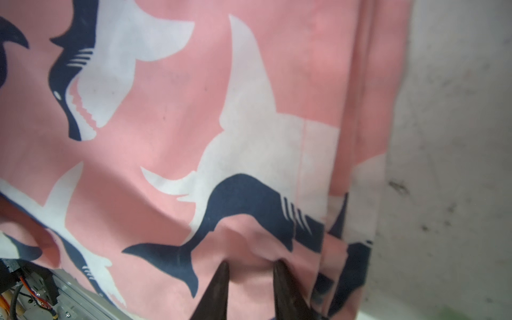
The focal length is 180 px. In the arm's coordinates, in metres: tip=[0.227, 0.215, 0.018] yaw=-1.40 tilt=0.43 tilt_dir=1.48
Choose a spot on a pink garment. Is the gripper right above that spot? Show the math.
Pink garment: at (196, 121)
Going straight down, the gripper lands at: (250, 270)
Error right in the picture: about -0.025 m
Error up in the picture: about 0.070 m
Picture right, in the arm's axes = (cos(yaw), sin(yaw)) = (cos(-1.40), sin(-1.40)) = (0.170, -0.985)
Picture up, in the arm's axes = (-sin(yaw), cos(yaw)) = (0.985, 0.170)
Move = error right * picture right + error up * picture up = -0.025 * (0.170, -0.985) + 0.070 * (0.985, 0.170) = (0.065, 0.037) m
Target = tip + move = (0.227, 0.215) + (0.065, 0.037) = (0.292, 0.252) m
Length of the move = sqrt(0.065^2 + 0.037^2) = 0.075 m
Lined up (within 0.02 m)? 0.075 >= 0.02, so no
